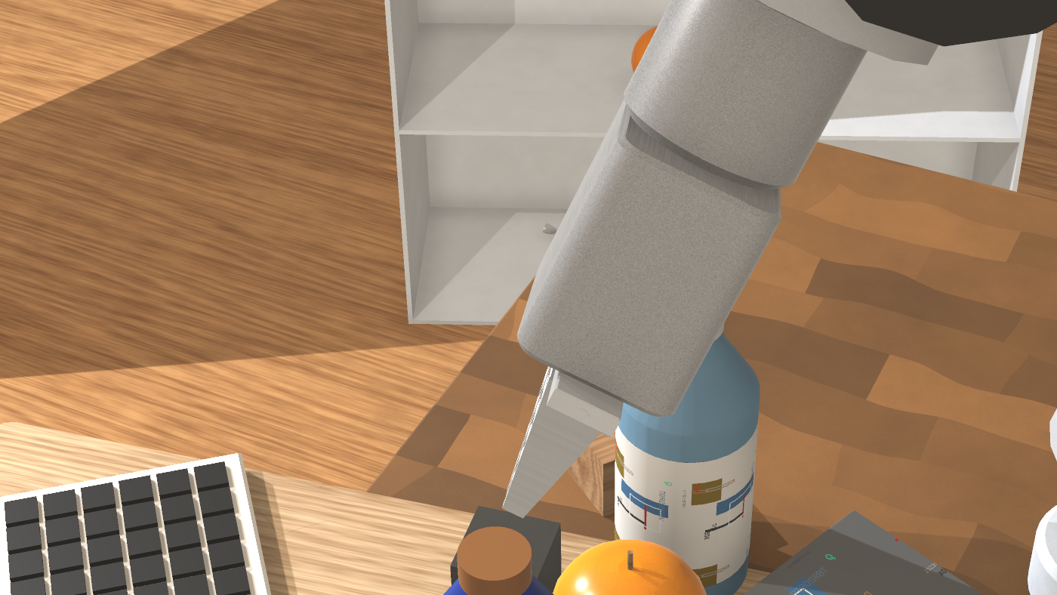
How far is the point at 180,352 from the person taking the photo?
239.0 cm

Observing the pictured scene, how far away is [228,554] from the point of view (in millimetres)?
985

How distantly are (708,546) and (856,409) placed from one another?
17.4cm

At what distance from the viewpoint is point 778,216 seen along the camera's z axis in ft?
1.701

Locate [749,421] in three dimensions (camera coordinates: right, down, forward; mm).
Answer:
(100, 56, 914)

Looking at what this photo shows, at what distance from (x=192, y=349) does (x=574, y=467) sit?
4.650 ft

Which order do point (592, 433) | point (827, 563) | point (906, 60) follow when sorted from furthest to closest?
point (827, 563)
point (592, 433)
point (906, 60)

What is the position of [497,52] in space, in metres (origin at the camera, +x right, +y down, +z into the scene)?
(-0.036, -0.286, 2.369)

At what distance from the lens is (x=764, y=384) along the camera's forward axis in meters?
1.101

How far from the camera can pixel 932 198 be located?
4.039 feet

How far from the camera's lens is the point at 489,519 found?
38.03 inches

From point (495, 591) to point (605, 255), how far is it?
0.314 m

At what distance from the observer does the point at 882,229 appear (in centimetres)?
120.7

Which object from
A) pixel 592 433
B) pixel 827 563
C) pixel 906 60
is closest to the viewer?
pixel 906 60

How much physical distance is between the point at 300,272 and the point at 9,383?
37.9cm

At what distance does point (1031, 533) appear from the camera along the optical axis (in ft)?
3.315

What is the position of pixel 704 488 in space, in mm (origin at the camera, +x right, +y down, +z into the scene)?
(80, 87, 922)

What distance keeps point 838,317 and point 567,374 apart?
632mm

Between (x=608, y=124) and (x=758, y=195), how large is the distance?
1731mm

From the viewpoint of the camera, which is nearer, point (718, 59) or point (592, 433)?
point (718, 59)

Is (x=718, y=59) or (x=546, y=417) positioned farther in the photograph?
(x=546, y=417)

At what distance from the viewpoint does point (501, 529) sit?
2.701 ft

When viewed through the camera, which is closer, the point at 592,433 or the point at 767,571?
the point at 592,433
